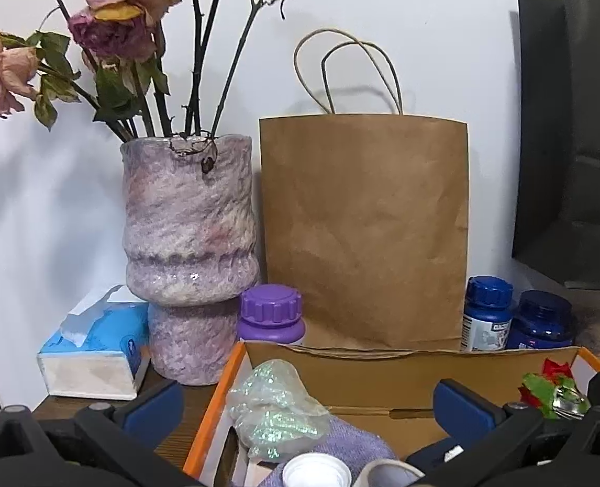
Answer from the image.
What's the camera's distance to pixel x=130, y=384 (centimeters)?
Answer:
32.7 cm
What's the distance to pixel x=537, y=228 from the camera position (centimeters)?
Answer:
35.9 cm
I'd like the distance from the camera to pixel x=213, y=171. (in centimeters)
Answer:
31.8 cm
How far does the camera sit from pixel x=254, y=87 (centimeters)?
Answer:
40.5 cm
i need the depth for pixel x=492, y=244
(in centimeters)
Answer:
42.3 cm
